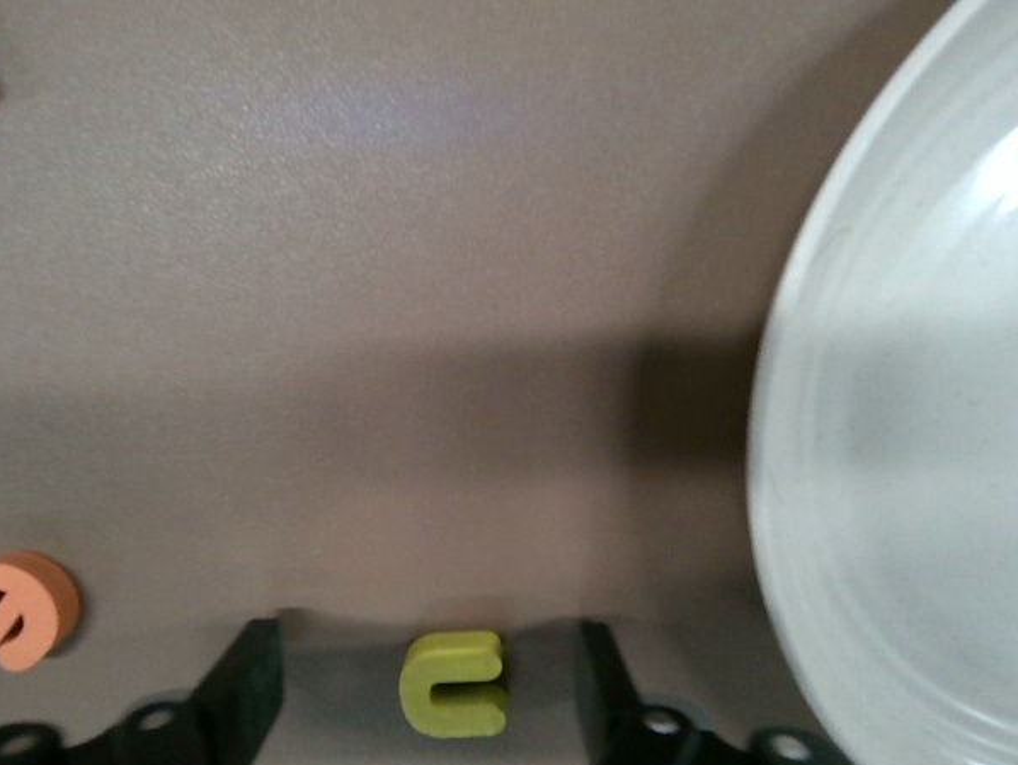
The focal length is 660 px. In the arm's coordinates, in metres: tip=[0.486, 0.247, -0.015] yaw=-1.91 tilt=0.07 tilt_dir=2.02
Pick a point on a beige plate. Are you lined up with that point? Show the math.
Beige plate: pixel (899, 511)
Where the gripper would land: (434, 651)
Error right in the image ≈ 0.101 m
Error up in the image ≈ 0.042 m
Image right, in the arm's axes = (cos(yaw), sin(yaw)) = (cos(-1.91), sin(-1.91)) = (-0.333, -0.943)
Image up, in the arm's axes = (-sin(yaw), cos(yaw)) = (0.943, -0.333)
Move = error right × image right + error up × image up = 0.101 × (-0.333, -0.943) + 0.042 × (0.943, -0.333) = (0.006, -0.109) m
Target = tip + move = (0.486, 0.247) + (0.006, -0.109) = (0.492, 0.138) m
Length of the move = √(0.006² + (-0.109)²) = 0.109 m
Lined up (within 0.02 m)? 0.109 ≥ 0.02, so no
